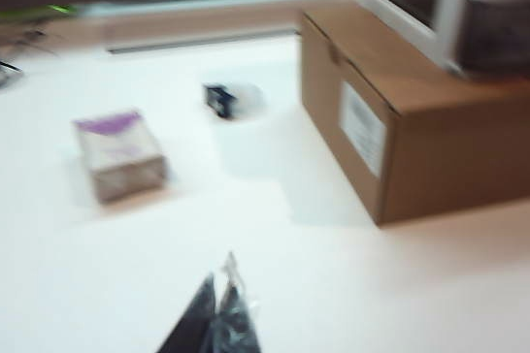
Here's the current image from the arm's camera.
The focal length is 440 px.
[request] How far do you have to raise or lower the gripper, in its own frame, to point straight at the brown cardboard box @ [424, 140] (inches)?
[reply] Down: 2.3 inches
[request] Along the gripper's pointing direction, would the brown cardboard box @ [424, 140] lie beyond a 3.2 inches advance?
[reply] Yes
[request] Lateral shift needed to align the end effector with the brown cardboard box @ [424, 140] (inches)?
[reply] Right: 4.1 inches
